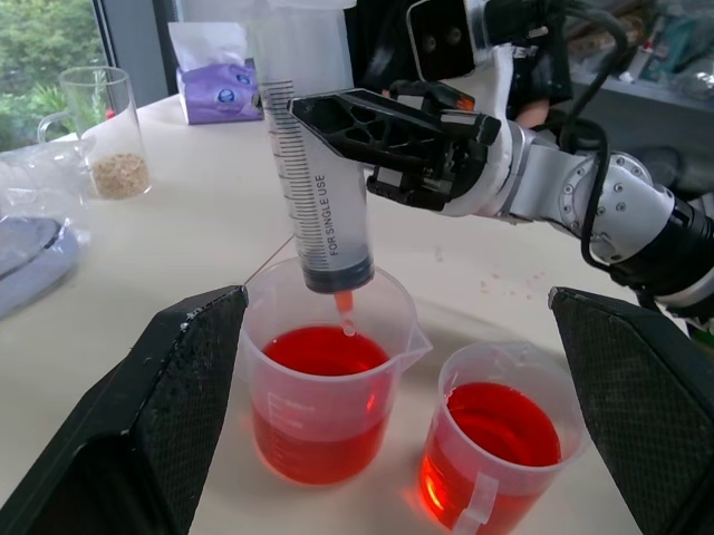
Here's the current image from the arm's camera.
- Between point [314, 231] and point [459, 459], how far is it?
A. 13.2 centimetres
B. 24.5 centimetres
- A
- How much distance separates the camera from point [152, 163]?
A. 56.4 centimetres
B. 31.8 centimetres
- A
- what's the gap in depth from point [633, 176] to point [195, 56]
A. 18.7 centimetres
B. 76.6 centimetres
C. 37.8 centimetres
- C
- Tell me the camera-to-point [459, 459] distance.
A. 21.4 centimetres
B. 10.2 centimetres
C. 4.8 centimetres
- A
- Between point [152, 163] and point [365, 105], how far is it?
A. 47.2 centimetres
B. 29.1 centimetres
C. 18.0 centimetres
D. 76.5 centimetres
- A
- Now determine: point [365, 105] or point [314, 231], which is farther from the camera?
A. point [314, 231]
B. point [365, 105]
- A
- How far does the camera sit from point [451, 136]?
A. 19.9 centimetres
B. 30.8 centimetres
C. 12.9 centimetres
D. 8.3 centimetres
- A
